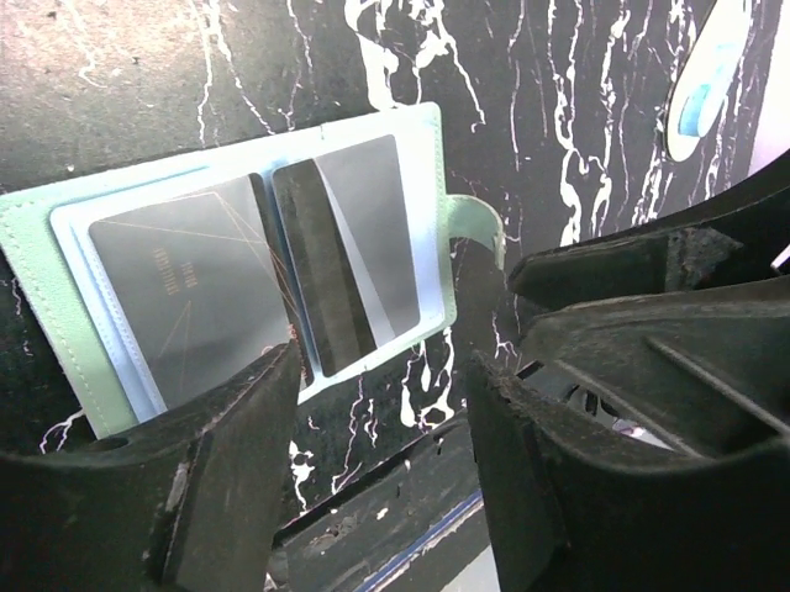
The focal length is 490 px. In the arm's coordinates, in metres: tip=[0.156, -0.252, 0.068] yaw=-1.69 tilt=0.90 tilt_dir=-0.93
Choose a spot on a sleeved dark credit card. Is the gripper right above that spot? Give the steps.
Sleeved dark credit card: pixel (193, 270)
Spot straight below the gripper: (301, 323)
Offset right in the picture ~ -0.037 m
Offset up in the picture ~ 0.027 m
Picture right, in the arm's axes = (cos(yaw), sin(yaw)) = (cos(-1.69), sin(-1.69)) = (-0.119, -0.993)
Picture up, in the arm's axes = (-sin(yaw), cos(yaw)) = (0.993, -0.119)
Move = offset right * picture right + offset up * picture up = -0.037 * (-0.119, -0.993) + 0.027 * (0.993, -0.119) = (0.031, 0.034) m
New position = tip + move = (0.156, -0.252) + (0.031, 0.034) = (0.187, -0.218) m
Length of the move = sqrt(0.031**2 + 0.034**2) = 0.046 m
Lined up (within 0.02 m)? 0.046 >= 0.02, so no
